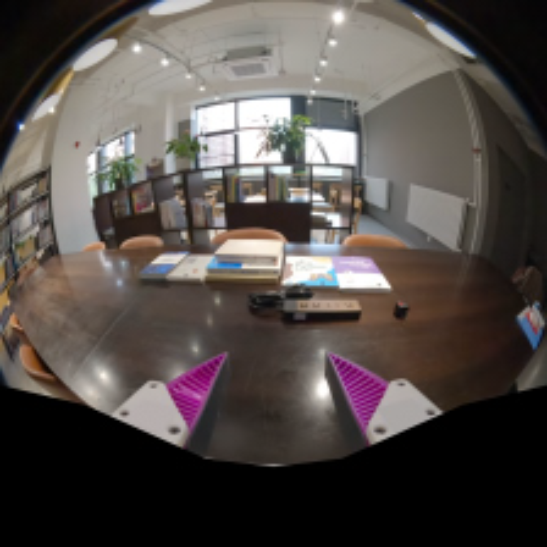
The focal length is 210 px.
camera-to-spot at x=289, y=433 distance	0.29 metres
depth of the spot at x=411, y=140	2.64 metres
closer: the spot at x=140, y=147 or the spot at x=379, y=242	The spot at x=379, y=242
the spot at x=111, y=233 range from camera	2.10 metres
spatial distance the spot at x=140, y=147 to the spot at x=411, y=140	7.31 metres
